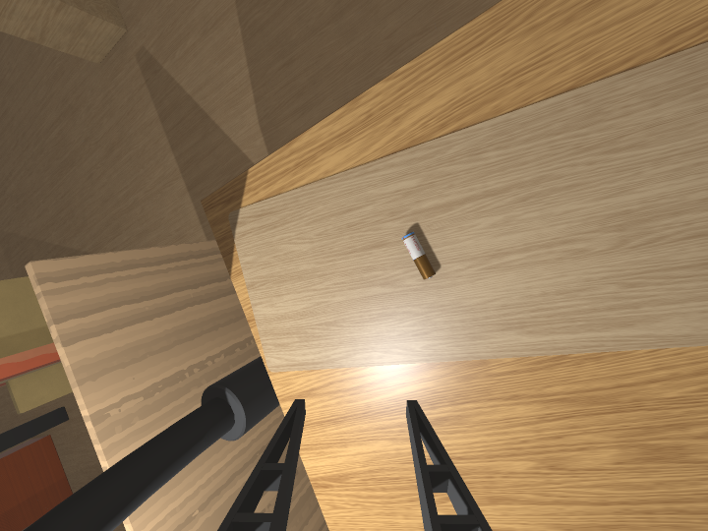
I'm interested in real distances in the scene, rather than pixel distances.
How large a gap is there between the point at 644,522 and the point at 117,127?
199.8cm

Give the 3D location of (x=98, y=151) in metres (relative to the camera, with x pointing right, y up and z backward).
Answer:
(-1.195, 0.532, -1.643)

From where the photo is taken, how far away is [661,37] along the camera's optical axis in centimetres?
26.9

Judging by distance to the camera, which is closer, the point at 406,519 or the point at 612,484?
the point at 612,484

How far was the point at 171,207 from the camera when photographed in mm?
1492

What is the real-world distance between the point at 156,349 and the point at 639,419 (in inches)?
26.62

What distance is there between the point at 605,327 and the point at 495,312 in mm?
92

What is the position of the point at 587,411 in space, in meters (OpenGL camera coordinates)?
(0.221, -0.138, -0.331)

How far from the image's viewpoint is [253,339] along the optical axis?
809 mm

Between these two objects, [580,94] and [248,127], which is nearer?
[580,94]

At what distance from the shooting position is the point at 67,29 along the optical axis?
1.331 meters

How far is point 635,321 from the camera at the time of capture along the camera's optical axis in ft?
0.992

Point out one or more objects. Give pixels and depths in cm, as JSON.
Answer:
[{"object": "battery", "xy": [418, 256], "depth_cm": 36.1}]

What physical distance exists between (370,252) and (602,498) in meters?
0.331

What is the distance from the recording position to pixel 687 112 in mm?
267

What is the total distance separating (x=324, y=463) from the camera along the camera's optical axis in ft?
1.579

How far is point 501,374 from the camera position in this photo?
0.360m
